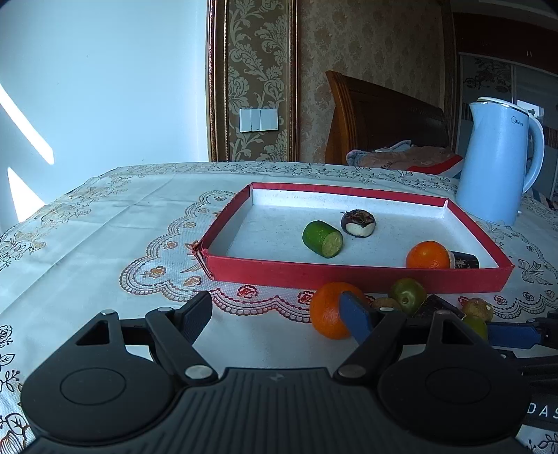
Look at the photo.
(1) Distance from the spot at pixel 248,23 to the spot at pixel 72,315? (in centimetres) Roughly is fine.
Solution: 105
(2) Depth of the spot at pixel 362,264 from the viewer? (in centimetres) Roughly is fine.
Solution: 26
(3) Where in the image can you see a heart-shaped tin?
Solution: No heart-shaped tin in view
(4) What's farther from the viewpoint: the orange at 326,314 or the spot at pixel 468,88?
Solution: spot at pixel 468,88
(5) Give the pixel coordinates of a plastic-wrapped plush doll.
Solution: Not in the image
